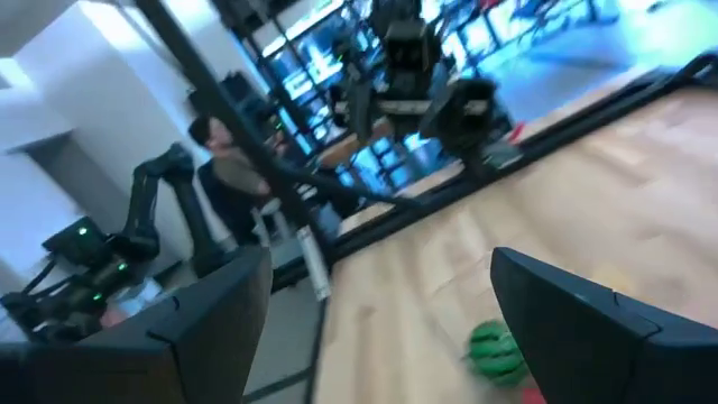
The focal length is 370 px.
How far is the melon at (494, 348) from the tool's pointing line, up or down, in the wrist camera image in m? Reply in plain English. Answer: 0.200m down relative to the gripper axis.
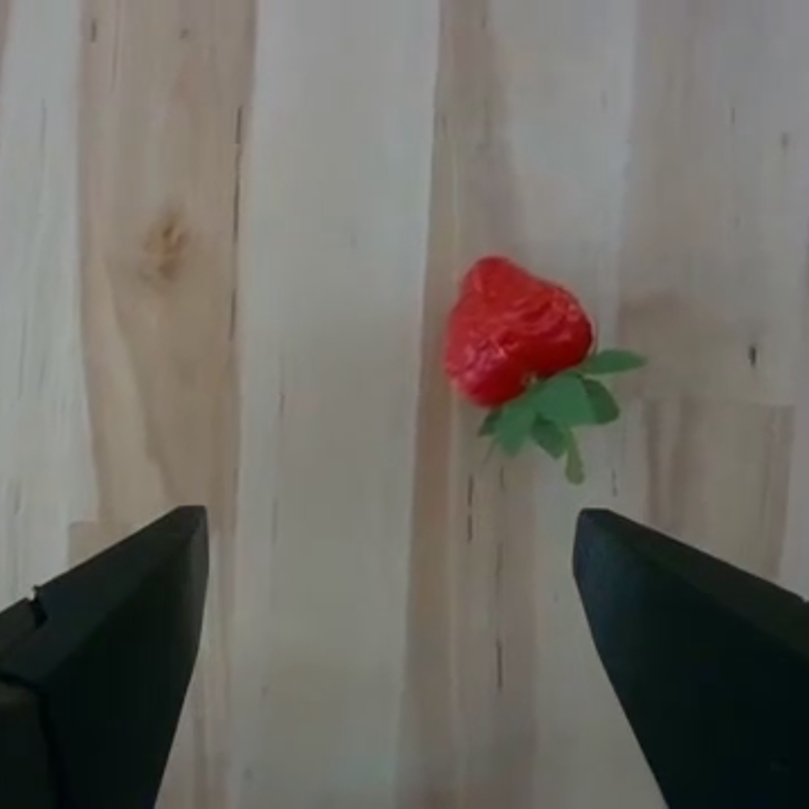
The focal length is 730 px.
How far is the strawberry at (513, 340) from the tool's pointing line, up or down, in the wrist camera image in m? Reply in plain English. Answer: 0.017m up relative to the gripper axis.
